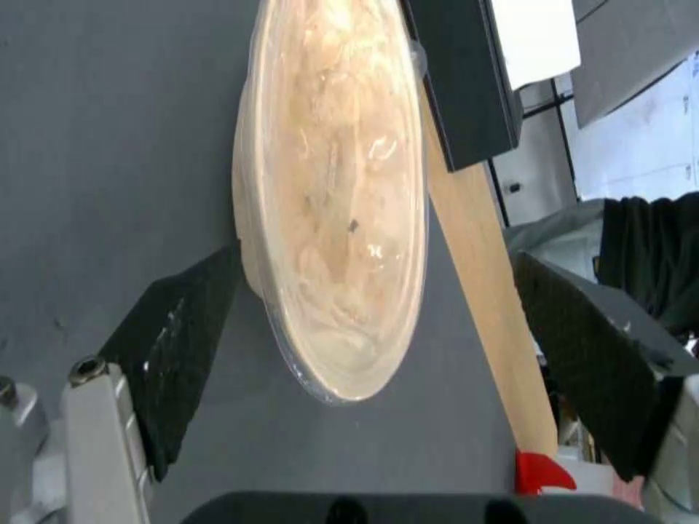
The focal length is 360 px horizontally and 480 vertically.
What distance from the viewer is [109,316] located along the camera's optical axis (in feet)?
0.477

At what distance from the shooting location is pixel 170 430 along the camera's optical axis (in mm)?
84

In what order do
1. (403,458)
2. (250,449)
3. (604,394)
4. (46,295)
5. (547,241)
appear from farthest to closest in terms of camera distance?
(547,241)
(403,458)
(250,449)
(46,295)
(604,394)

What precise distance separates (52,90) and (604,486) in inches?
25.58

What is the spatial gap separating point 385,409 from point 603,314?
230mm

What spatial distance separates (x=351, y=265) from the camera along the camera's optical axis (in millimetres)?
217

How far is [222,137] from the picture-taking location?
19.9 cm

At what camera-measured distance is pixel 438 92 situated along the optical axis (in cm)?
46.6

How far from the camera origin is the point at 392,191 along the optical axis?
0.245m

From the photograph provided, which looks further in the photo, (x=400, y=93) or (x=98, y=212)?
(x=400, y=93)

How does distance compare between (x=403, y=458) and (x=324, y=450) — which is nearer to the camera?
(x=324, y=450)

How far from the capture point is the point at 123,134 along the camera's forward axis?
156 millimetres

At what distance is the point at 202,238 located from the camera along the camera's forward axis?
183mm

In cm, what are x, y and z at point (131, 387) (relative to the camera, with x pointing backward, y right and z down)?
(-7.4, -4.6, 1.9)

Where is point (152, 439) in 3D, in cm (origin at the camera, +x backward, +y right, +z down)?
(-7.7, -4.3, 2.9)

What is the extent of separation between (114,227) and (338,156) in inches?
5.44

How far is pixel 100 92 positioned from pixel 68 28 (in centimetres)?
2.0

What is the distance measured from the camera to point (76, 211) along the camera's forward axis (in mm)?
139

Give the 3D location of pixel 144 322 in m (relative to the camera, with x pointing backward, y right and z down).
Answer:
(-0.084, -0.049, 0.010)

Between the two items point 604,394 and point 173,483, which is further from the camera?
point 173,483

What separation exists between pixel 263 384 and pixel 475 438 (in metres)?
0.333

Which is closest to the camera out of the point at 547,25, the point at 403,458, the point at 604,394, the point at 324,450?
the point at 604,394

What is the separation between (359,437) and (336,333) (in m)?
0.125
